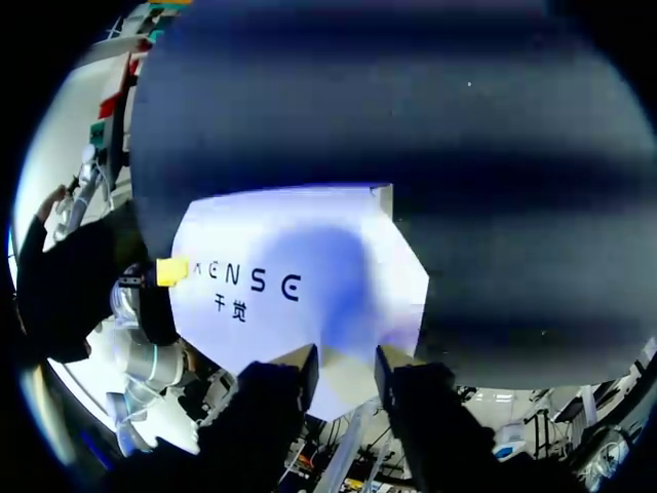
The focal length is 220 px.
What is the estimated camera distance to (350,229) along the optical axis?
0.117 meters

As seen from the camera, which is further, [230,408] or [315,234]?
[315,234]

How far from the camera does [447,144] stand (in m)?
0.114

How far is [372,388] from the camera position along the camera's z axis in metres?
0.104

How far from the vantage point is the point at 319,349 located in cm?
10.9

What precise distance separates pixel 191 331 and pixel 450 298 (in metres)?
0.251

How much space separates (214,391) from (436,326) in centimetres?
425.0

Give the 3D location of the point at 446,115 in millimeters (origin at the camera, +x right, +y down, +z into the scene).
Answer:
(68, -97, 105)

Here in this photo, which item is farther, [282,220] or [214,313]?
[214,313]

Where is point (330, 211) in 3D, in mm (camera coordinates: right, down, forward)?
(-7, -30, 121)

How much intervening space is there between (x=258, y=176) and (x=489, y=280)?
8.75 inches

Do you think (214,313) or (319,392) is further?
(214,313)

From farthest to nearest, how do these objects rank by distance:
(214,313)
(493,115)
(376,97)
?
(214,313)
(376,97)
(493,115)

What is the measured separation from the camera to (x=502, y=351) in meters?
0.157

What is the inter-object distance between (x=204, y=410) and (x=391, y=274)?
147.63 inches

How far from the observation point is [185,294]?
0.584ft

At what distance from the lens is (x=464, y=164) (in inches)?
4.55

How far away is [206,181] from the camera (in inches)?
8.50

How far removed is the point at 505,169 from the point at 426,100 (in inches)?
2.78

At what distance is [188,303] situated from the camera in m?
0.176

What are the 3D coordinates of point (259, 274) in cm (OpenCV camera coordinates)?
(-5.7, 0.8, 13.9)

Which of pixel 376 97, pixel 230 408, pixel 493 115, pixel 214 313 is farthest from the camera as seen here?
pixel 214 313

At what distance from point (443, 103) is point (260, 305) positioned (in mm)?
187
